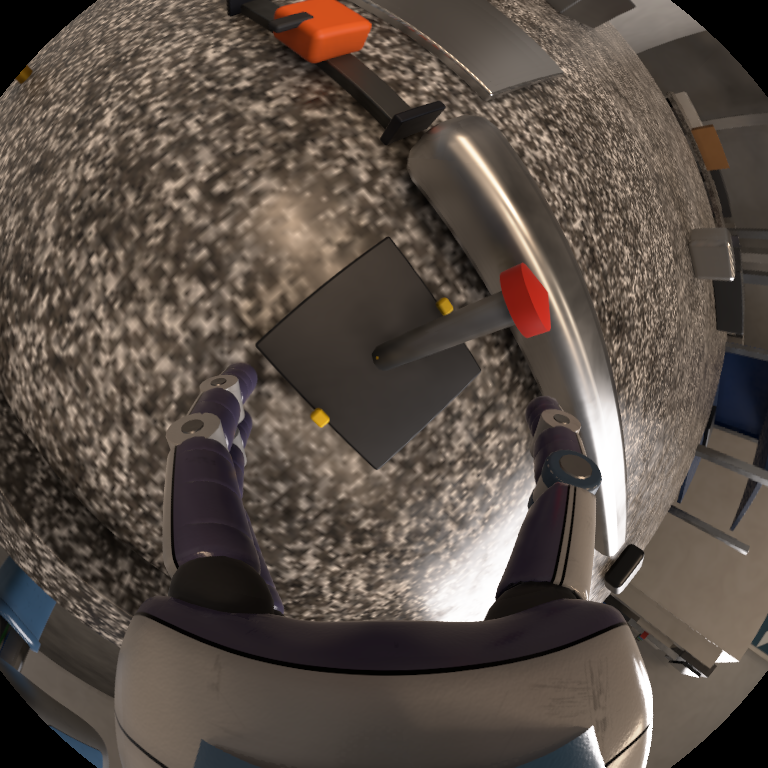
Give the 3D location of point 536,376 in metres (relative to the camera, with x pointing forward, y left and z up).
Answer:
(0.209, -0.122, 0.006)

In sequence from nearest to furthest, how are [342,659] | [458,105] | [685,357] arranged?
1. [342,659]
2. [458,105]
3. [685,357]

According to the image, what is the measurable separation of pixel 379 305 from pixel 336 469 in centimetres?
11.1

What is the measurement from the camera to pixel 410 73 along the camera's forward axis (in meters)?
0.138

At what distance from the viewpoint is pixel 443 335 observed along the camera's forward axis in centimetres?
13.0

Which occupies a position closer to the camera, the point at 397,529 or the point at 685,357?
the point at 397,529

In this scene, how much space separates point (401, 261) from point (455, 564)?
282mm

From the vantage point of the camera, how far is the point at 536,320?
96 millimetres

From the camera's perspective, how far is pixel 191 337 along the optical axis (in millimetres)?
143

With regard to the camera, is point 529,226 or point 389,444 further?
point 389,444

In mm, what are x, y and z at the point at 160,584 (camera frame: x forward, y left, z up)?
(147, 186, -167)

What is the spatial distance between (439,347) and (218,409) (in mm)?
100

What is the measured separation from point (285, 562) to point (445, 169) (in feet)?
0.956

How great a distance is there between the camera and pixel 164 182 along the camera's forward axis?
113 mm

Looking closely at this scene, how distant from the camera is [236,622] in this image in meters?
0.025

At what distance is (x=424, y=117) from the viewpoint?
13.0cm

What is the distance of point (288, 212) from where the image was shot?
0.146 meters

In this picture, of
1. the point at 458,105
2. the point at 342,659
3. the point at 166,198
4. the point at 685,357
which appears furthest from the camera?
the point at 685,357

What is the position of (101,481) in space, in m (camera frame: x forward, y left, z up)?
(0.133, 0.211, -0.073)

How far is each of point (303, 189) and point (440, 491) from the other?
0.240 metres

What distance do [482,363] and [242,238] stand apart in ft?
0.606

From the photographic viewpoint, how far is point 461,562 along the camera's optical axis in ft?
0.834

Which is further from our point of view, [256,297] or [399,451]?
[399,451]
